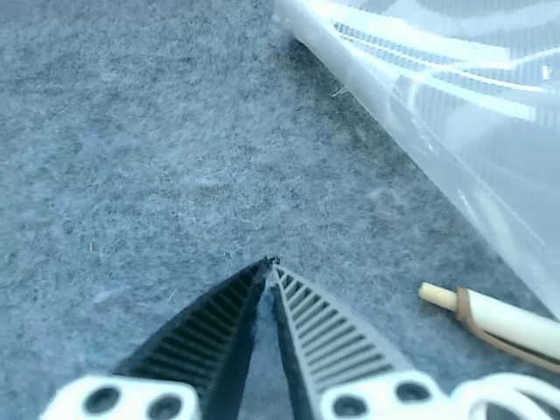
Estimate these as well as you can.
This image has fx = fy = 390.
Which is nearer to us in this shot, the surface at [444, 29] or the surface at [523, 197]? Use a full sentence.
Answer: Between the surface at [444, 29] and the surface at [523, 197], the one more in the foreground is the surface at [523, 197].
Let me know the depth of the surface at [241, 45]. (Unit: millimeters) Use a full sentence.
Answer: From where the picture was taken, the surface at [241, 45] is about 176 millimetres away.
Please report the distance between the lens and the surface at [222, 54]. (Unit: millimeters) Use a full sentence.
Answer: The depth of the surface at [222, 54] is 176 millimetres.
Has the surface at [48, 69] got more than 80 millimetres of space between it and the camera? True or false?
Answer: True
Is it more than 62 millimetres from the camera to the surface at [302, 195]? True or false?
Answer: True
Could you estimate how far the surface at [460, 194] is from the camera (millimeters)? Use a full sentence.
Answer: The camera's distance to the surface at [460, 194] comes out to 151 millimetres.
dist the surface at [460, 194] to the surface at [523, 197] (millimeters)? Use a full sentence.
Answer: The surface at [460, 194] and the surface at [523, 197] sit about 21 millimetres from each other.
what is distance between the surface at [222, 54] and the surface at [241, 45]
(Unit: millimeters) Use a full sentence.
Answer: The direct distance between the surface at [222, 54] and the surface at [241, 45] works out to 10 millimetres.
